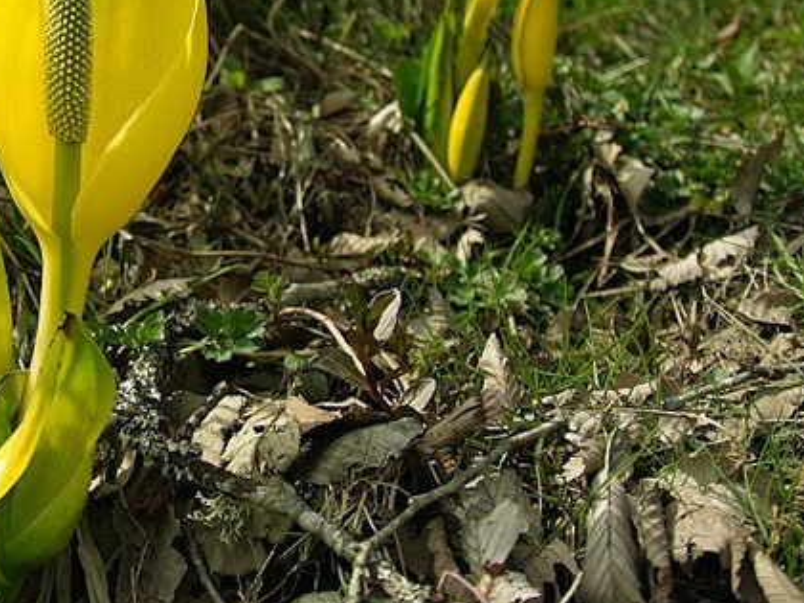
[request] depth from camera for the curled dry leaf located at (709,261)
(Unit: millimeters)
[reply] The depth is 965 mm.
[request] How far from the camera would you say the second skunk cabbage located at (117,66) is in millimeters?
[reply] The camera is 699 mm from the second skunk cabbage located at (117,66).
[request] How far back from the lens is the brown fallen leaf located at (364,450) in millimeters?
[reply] Somewhere near 783 mm.
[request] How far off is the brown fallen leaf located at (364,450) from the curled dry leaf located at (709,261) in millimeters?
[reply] Estimated: 286 mm.
